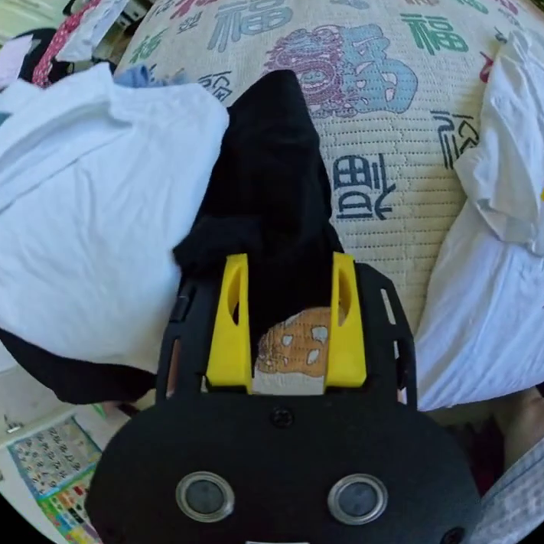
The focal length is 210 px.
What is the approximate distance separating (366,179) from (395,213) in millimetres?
44

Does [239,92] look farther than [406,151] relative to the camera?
Yes

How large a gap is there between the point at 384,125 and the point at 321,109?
0.230 feet

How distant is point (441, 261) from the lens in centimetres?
17.3

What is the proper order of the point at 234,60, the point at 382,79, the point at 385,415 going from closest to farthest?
the point at 385,415 < the point at 382,79 < the point at 234,60

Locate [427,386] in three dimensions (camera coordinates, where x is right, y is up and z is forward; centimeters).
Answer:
(17.2, -13.7, 18.7)

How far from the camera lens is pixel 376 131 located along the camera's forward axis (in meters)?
0.171

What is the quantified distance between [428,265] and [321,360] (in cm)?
15.1

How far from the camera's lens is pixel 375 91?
6.35 inches

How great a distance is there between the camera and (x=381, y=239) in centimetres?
19.1

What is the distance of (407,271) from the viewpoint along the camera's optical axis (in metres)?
0.187

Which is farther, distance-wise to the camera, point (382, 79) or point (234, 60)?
point (234, 60)

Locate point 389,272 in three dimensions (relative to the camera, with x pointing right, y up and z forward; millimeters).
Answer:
(116, -2, 193)

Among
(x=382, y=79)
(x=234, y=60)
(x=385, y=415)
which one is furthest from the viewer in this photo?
(x=234, y=60)

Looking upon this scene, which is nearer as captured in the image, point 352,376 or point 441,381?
point 352,376

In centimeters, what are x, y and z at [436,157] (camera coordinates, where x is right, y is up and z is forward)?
(16.6, 11.2, 15.6)

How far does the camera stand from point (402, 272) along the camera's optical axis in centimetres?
18.8

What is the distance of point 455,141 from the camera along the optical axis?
144mm

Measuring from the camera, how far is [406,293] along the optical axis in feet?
0.621

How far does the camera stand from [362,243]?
198mm

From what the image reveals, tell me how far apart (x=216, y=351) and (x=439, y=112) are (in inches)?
11.30

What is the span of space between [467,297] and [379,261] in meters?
0.109

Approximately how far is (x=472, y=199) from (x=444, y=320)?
128 millimetres
